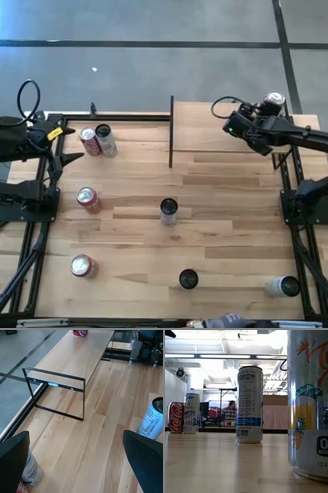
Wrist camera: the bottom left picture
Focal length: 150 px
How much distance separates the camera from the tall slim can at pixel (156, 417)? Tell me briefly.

The camera is 0.340m from the tall slim can at pixel (156, 417).

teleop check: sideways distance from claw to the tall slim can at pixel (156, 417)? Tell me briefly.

About 0.207m to the right, I think.

